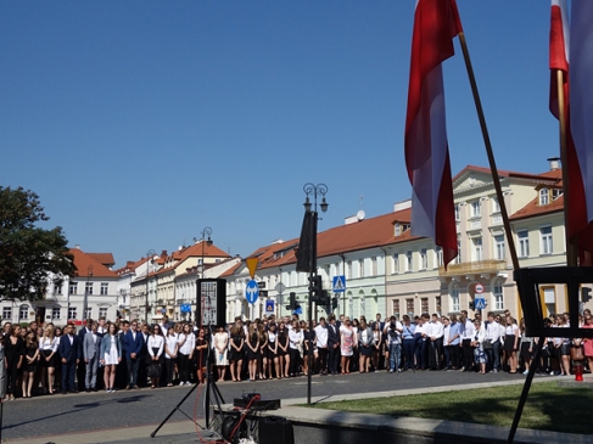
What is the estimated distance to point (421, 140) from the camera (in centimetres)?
614

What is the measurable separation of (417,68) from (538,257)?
50.8 m

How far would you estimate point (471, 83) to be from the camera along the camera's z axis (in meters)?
5.90

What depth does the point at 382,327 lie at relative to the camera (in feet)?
91.5

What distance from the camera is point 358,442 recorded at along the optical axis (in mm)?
8336

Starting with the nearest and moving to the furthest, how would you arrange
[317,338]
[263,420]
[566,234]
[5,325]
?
[566,234] → [263,420] → [5,325] → [317,338]

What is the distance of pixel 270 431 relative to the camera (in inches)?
368

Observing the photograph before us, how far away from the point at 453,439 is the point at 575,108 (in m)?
3.45

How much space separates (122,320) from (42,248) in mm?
33825

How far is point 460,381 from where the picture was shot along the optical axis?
20888mm

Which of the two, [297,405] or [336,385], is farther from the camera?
[336,385]

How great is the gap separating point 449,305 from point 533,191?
37.5 feet

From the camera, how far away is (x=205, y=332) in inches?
961

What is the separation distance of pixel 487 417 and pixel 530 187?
5172 cm

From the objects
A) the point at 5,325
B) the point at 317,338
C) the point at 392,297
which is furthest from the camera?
the point at 392,297

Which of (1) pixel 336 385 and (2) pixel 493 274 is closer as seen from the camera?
(1) pixel 336 385

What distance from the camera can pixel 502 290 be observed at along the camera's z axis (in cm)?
5722

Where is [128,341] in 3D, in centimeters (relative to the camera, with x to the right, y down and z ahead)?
(-473, 336, 2173)

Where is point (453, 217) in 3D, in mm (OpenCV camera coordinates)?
(1273, -39, 6155)

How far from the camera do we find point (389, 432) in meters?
7.96

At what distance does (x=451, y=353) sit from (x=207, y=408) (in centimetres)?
1722

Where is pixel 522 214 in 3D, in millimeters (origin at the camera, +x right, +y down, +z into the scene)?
(16779, -538, 56137)
